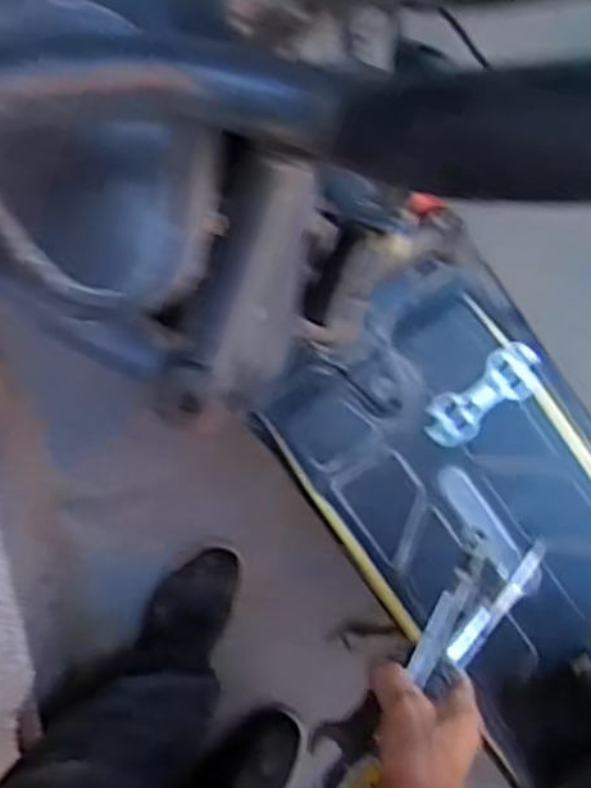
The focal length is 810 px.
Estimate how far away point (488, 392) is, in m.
0.78
